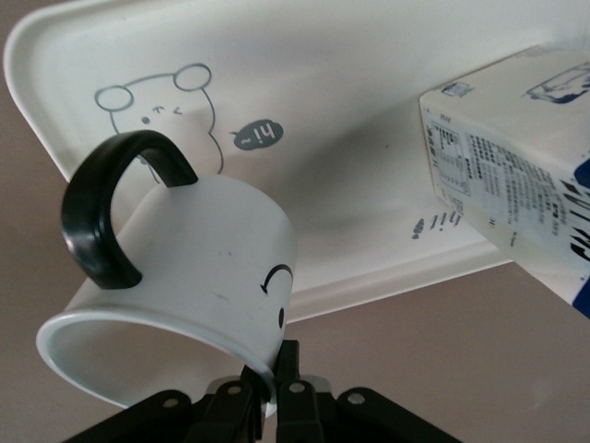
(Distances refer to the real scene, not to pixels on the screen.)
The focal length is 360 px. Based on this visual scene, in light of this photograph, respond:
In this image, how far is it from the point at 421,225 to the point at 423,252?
0.03 metres

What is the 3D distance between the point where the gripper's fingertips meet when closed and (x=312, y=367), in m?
0.17

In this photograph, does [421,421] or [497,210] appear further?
[497,210]

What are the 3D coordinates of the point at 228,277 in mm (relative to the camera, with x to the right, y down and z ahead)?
(-25, 19, 128)

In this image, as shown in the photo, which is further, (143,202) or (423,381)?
(423,381)

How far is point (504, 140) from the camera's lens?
14.3 cm

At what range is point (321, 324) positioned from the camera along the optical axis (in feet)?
0.96

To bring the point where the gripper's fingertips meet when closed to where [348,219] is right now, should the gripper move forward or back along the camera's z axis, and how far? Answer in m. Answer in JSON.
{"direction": "forward", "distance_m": 0.075}

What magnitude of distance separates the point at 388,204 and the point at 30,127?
8.24 inches

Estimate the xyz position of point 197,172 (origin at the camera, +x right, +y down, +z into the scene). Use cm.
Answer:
(-5.8, -3.1, 20.7)

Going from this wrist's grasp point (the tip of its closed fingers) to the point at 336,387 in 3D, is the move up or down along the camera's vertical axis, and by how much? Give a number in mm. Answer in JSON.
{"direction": "down", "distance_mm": 92}

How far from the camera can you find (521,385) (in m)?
0.39

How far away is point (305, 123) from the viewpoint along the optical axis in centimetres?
20.1

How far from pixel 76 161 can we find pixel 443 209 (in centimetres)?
22.9

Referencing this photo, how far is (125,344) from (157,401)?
0.221 ft

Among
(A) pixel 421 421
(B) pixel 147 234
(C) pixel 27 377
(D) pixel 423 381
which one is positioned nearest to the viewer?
(A) pixel 421 421

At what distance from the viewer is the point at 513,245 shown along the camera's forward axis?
0.17 m

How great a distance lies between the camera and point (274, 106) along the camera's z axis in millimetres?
193

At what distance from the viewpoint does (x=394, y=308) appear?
295 mm

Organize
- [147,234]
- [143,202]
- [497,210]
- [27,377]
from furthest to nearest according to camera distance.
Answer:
1. [27,377]
2. [497,210]
3. [143,202]
4. [147,234]

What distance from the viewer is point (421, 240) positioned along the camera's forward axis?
25.9cm

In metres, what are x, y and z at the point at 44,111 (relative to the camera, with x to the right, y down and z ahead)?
(-0.125, -0.057, 0.175)

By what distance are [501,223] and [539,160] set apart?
0.06m

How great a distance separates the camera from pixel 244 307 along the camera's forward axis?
0.414 ft

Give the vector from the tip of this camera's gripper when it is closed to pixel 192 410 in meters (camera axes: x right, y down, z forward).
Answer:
(-0.023, -0.004, -0.052)

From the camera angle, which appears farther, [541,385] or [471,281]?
[541,385]

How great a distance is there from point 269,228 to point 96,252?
0.07 meters
